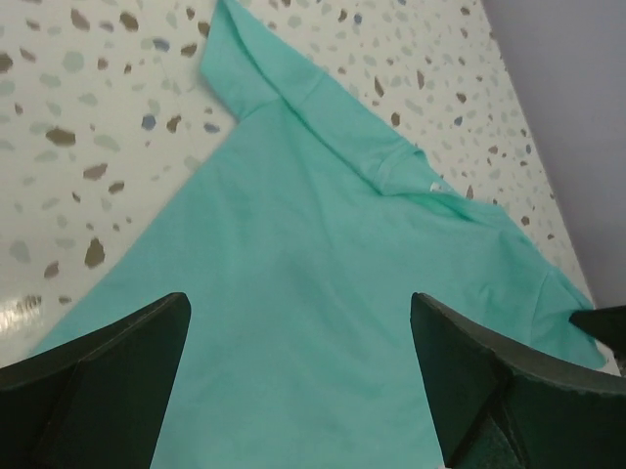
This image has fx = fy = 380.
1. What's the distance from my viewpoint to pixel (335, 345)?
397 mm.
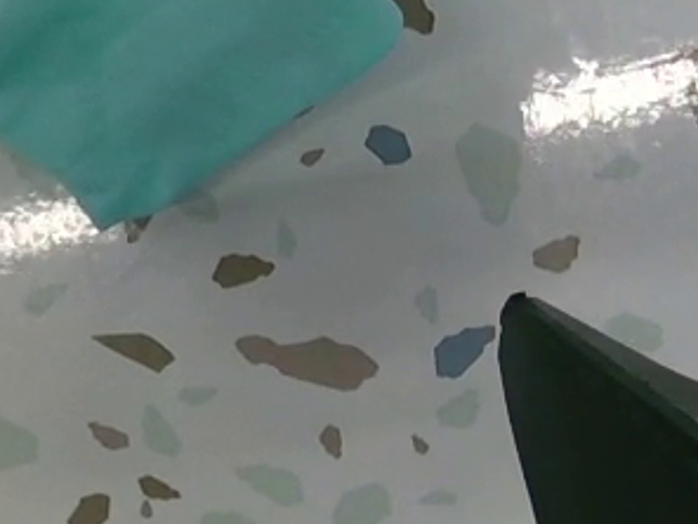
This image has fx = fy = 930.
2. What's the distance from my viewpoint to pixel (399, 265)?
202 mm.
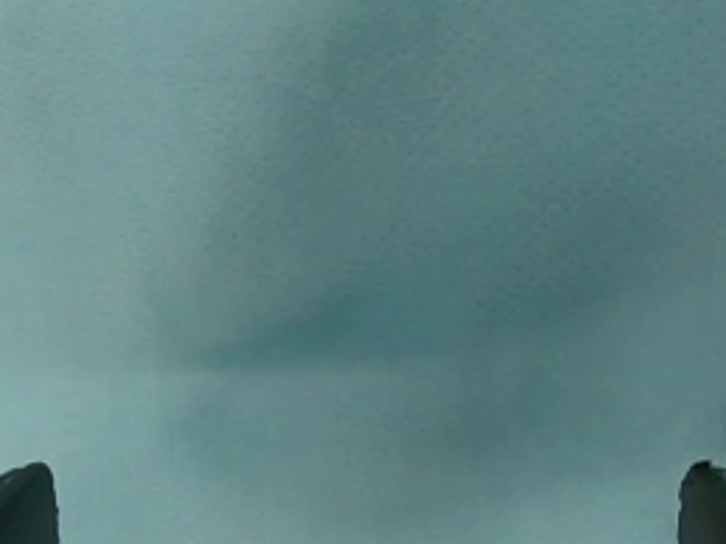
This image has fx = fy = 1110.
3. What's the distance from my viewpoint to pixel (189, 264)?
162 mm.
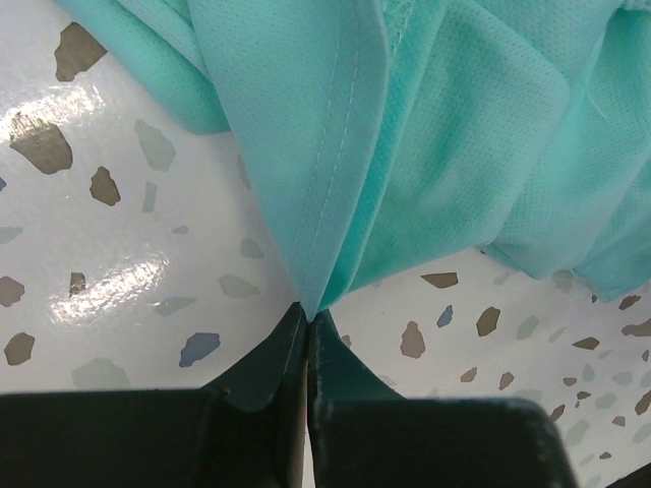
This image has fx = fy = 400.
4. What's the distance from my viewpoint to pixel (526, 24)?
103 mm.
